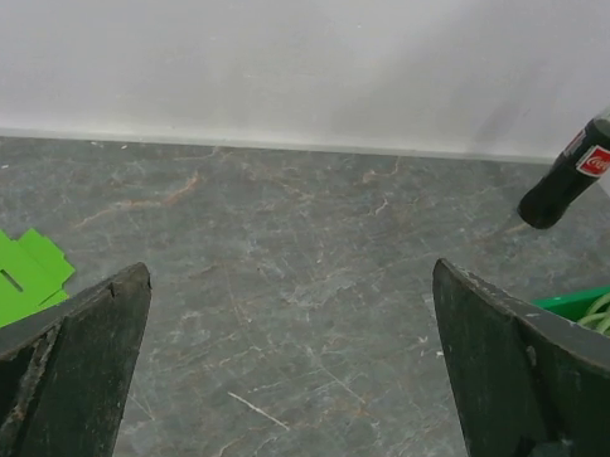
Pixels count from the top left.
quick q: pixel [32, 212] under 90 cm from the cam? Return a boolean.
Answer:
True
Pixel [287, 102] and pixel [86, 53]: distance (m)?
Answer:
0.282
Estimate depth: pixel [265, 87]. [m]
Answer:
0.703
